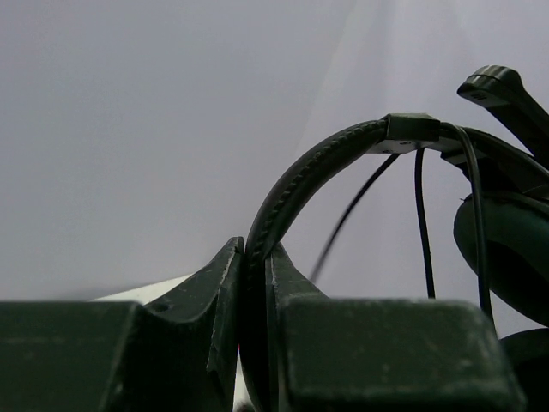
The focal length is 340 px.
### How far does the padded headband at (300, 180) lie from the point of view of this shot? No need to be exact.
12 centimetres

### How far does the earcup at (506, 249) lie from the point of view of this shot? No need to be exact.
15 centimetres

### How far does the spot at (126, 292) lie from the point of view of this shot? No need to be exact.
76 centimetres

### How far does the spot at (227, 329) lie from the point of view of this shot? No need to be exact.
9 centimetres

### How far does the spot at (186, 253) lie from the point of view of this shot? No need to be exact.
84 centimetres

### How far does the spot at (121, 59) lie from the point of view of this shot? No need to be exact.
51 centimetres

